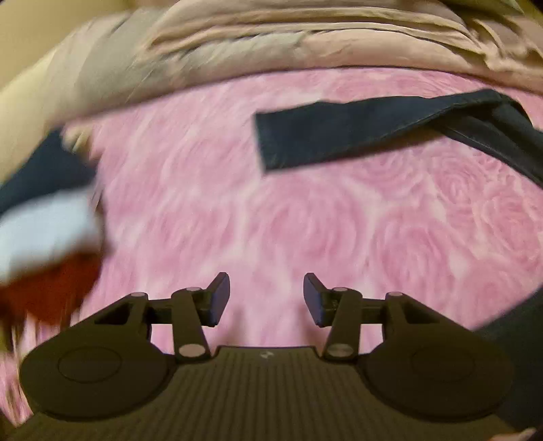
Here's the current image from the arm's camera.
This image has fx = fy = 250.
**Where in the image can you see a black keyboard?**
I'd need a view that shows the black keyboard, and this one doesn't.

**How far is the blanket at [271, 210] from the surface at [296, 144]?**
10.3 cm

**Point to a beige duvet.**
[271, 40]

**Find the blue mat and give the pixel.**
I don't see the blue mat anywhere in the frame.

